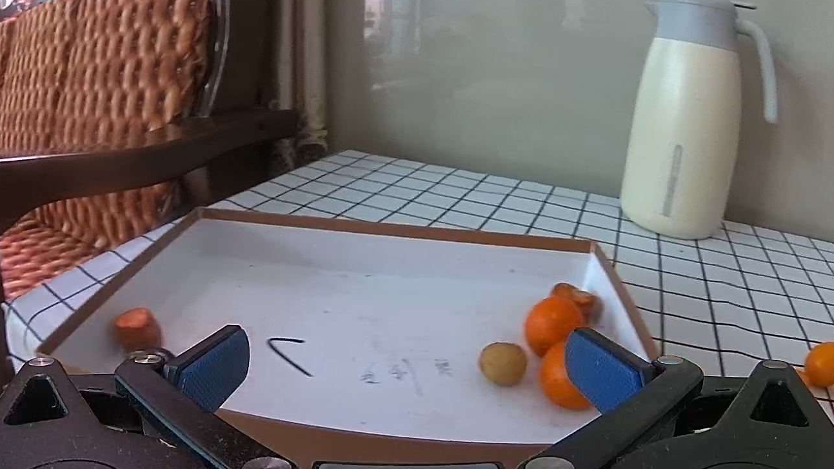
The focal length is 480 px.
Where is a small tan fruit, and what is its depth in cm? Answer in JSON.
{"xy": [504, 360], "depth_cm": 25.9}
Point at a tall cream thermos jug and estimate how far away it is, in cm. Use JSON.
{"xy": [683, 145], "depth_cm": 44.4}
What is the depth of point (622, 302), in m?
0.284
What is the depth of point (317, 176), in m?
0.630
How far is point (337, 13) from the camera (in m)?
0.732
